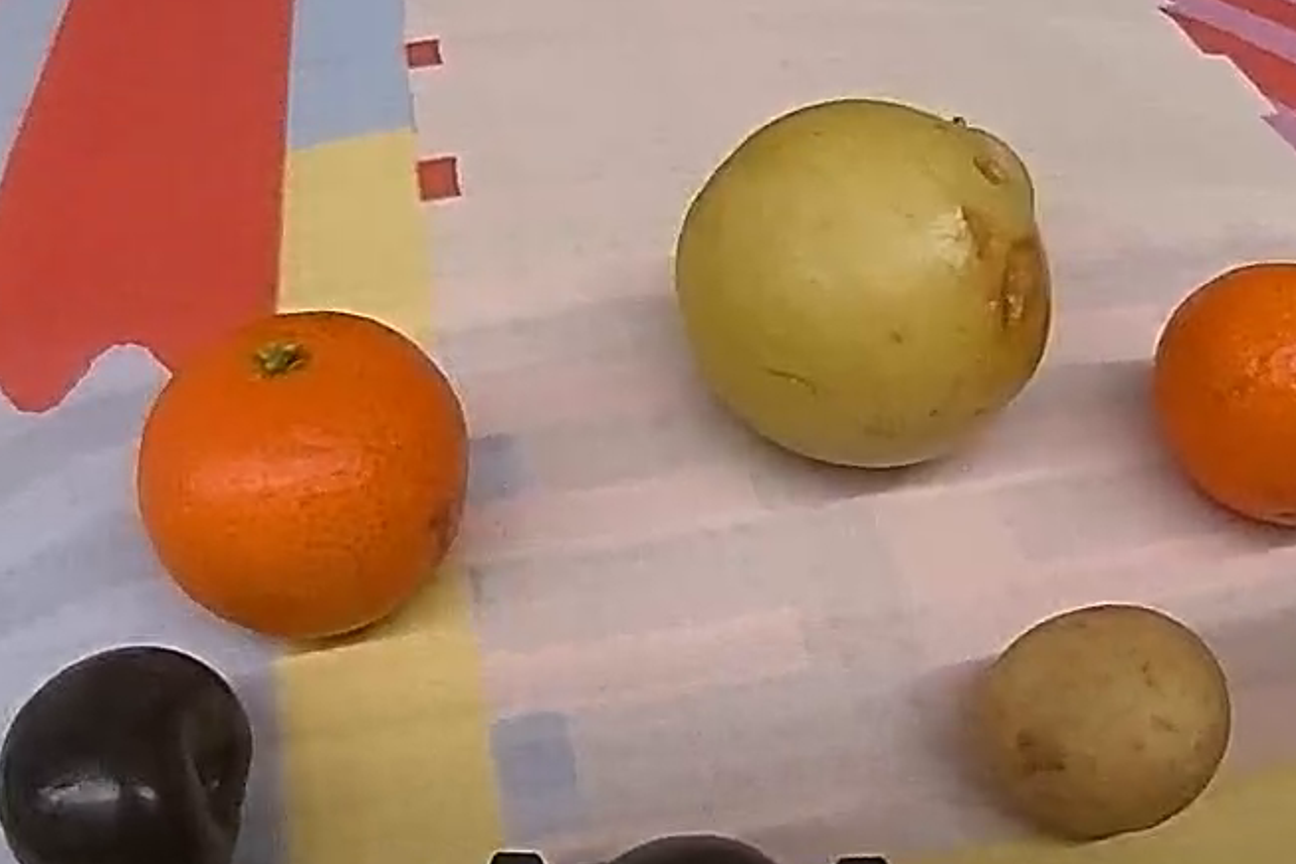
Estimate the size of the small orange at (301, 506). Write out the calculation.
True size ≈ 3.9 cm
Edges: (301, 312), (301, 639)
Apparent size = 639 - 312 = 327 px
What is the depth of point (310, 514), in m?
0.130
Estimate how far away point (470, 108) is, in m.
0.222
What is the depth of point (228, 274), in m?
0.190
